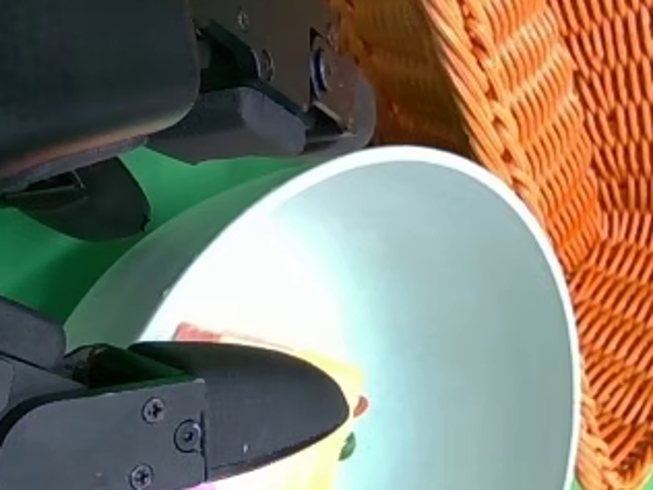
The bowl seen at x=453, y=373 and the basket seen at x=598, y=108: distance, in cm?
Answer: 16.4
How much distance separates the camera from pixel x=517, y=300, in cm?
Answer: 28.9
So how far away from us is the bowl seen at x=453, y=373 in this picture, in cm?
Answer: 31.7
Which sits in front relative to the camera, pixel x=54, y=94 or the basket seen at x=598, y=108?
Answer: pixel x=54, y=94
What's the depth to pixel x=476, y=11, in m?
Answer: 0.255
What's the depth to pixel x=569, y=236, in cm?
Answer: 41.0
